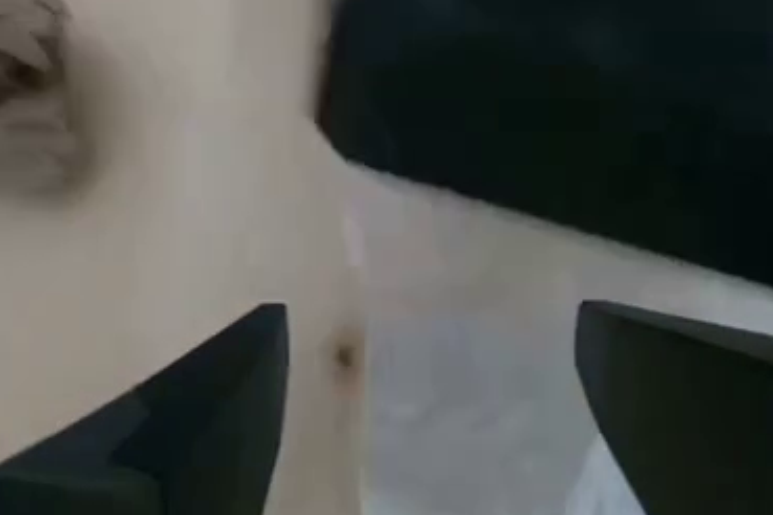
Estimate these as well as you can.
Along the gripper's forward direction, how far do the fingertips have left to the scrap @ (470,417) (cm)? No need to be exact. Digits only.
4

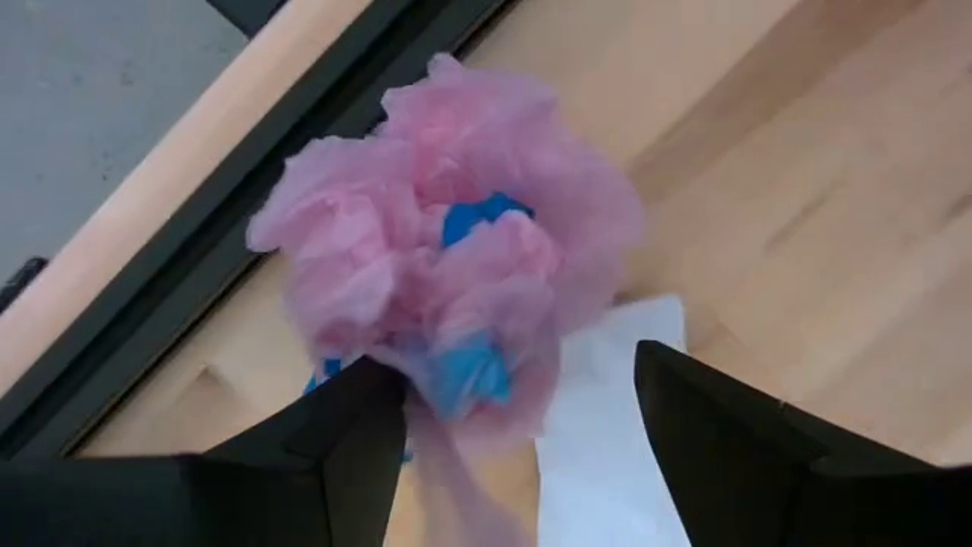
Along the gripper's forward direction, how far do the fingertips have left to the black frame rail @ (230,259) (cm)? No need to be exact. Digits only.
3

